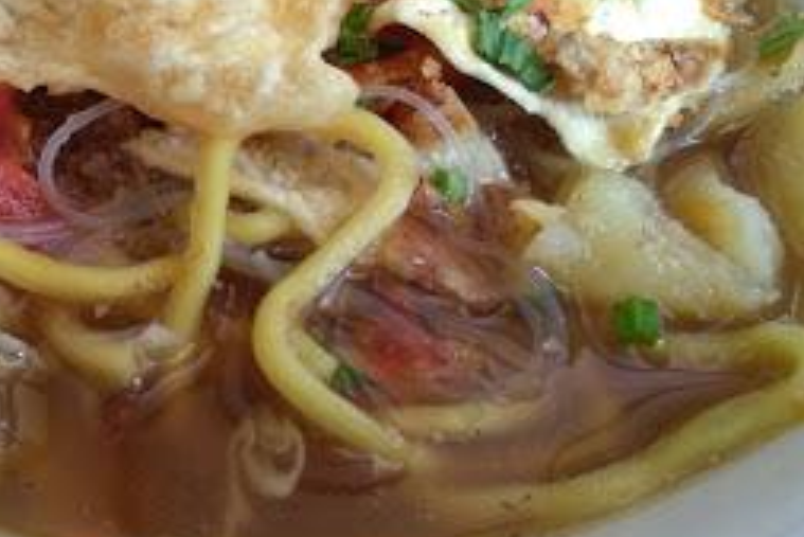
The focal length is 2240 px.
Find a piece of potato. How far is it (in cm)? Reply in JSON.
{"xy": [637, 252], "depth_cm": 31.7}
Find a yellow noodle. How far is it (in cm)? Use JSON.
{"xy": [681, 443], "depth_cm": 28.7}
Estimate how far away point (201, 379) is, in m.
0.308
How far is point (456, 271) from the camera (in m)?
0.317
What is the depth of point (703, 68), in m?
0.343
